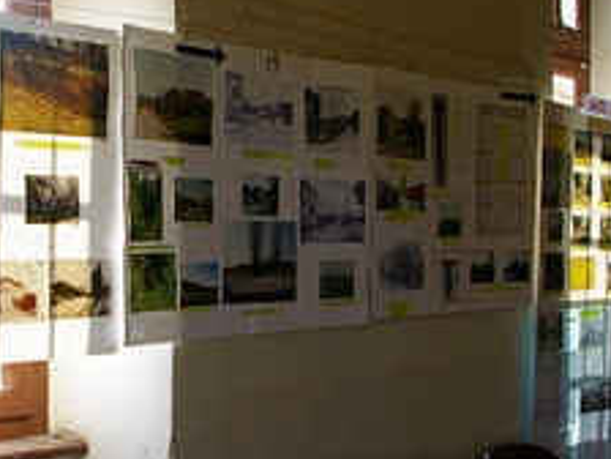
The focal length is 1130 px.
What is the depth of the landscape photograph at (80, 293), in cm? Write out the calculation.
Edges: (49, 290), (111, 290)
Real span ≈ 14.9 cm
Apparent span = 111 - 49 = 62 px
Distance = focal length × real span / apparent span = 1130 × 14.9 / 62 = 271.6 cm
